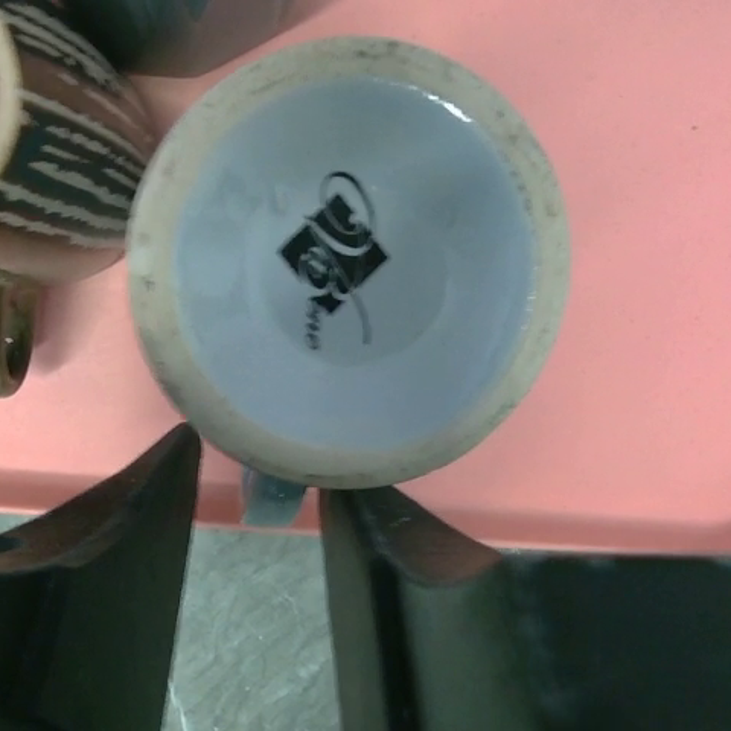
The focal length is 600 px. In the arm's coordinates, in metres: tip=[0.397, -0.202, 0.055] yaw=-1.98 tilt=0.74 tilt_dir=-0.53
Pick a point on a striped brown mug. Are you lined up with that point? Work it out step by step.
Striped brown mug: pixel (25, 139)
Spot straight below the gripper: (257, 440)
Error right in the image ≈ -0.039 m
Error up in the image ≈ 0.059 m
Image right, in the arm's axes = (cos(yaw), sin(yaw)) = (cos(-1.98), sin(-1.98)) = (-0.398, -0.917)
Image up, in the arm's axes = (-sin(yaw), cos(yaw)) = (0.917, -0.398)
Move = error right * image right + error up * image up = -0.039 * (-0.398, -0.917) + 0.059 * (0.917, -0.398) = (0.070, 0.012) m
Target = tip + move = (0.397, -0.202) + (0.070, 0.012) = (0.467, -0.190) m
Length of the move = sqrt(0.070^2 + 0.012^2) = 0.071 m
Lined up (within 0.02 m)? 0.071 >= 0.02, so no
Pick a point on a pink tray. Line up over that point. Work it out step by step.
Pink tray: pixel (679, 305)
Spot straight below the gripper: (257, 440)
Error right in the image ≈ 0.142 m
Error up in the image ≈ 0.033 m
Image right, in the arm's axes = (cos(yaw), sin(yaw)) = (cos(-1.98), sin(-1.98)) = (-0.398, -0.917)
Image up, in the arm's axes = (-sin(yaw), cos(yaw)) = (0.917, -0.398)
Move = error right * image right + error up * image up = 0.142 * (-0.398, -0.917) + 0.033 * (0.917, -0.398) = (-0.026, -0.143) m
Target = tip + move = (0.397, -0.202) + (-0.026, -0.143) = (0.371, -0.345) m
Length of the move = sqrt((-0.026)^2 + (-0.143)^2) = 0.145 m
Already lined up (within 0.02 m)? 0.145 >= 0.02, so no
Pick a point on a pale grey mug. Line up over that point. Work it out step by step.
Pale grey mug: pixel (346, 259)
Spot straight below the gripper: (257, 440)
Error right in the image ≈ 0.010 m
Error up in the image ≈ 0.042 m
Image right, in the arm's axes = (cos(yaw), sin(yaw)) = (cos(-1.98), sin(-1.98)) = (-0.398, -0.917)
Image up, in the arm's axes = (-sin(yaw), cos(yaw)) = (0.917, -0.398)
Move = error right * image right + error up * image up = 0.010 * (-0.398, -0.917) + 0.042 * (0.917, -0.398) = (0.035, -0.026) m
Target = tip + move = (0.397, -0.202) + (0.035, -0.026) = (0.432, -0.228) m
Length of the move = sqrt(0.035^2 + (-0.026)^2) = 0.044 m
Already lined up (within 0.02 m)? 0.044 >= 0.02, so no
